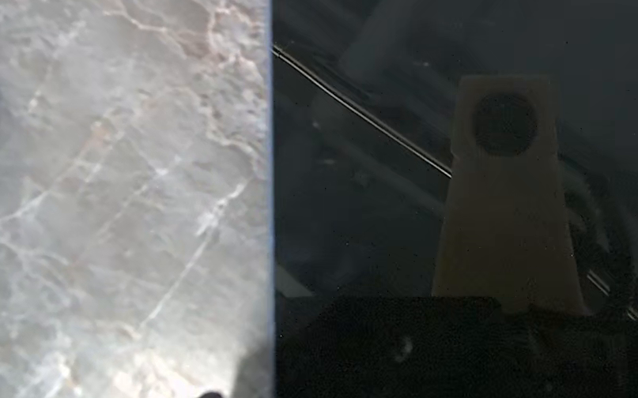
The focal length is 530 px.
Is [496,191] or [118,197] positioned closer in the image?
[496,191]

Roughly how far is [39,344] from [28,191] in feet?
0.087

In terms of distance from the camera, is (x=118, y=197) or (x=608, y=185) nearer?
(x=608, y=185)

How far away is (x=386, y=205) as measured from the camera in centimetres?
9.7

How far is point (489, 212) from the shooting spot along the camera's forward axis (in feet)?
0.301

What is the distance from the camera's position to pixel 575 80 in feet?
0.278

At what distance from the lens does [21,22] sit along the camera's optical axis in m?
0.119

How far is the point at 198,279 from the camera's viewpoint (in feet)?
0.371

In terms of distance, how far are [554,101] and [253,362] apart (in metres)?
0.071

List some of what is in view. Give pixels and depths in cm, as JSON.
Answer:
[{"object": "phone", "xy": [480, 157], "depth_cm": 9.1}]

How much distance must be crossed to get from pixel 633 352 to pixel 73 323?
103 mm

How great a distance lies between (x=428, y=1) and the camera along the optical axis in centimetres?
9.0

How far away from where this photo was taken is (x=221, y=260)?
11.1 cm

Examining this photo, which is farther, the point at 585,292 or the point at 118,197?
the point at 118,197

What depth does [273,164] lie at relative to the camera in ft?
0.347

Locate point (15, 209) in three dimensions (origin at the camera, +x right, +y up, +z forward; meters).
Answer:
(-0.053, 0.000, 0.122)

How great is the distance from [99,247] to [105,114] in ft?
0.076

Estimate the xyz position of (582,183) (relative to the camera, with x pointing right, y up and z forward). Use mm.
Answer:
(46, 2, 86)
